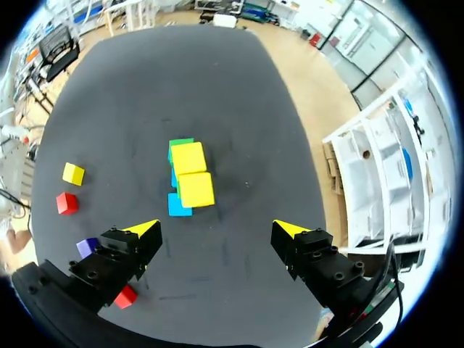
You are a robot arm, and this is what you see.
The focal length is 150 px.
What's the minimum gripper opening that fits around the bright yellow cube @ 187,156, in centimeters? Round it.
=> Around 3 cm, I'd say.
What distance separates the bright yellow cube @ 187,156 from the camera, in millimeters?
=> Roughly 148 mm from the viewpoint.
